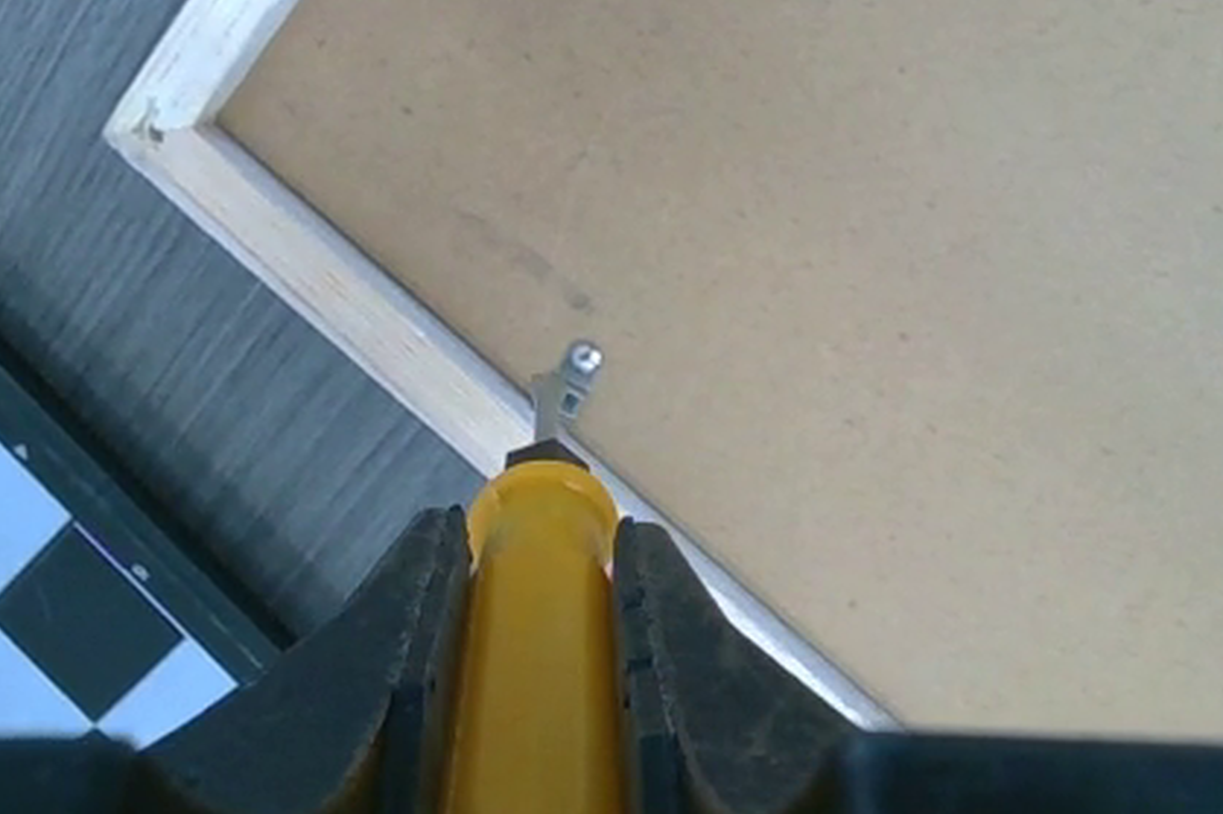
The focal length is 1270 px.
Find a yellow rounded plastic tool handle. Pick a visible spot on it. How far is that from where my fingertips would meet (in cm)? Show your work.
Where the fingertips would meet: pixel (533, 542), depth ~ 14.9 cm
Yellow rounded plastic tool handle: pixel (541, 687), depth ~ 9.3 cm
Forward = object depth - fingertip depth = 9.3 - 14.9 = -5.6 cm
Right of the fingertips ~ 0.2 cm
Down from the fingertips ~ 0.4 cm
Distance = sqrt(forward**2 + right**2 + down**2) = sqrt((-5.6)**2 + 0.2**2 + 0.4**2) = 5.6 cm
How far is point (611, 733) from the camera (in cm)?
8.3
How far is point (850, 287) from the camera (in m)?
0.244
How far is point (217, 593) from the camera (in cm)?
27.4
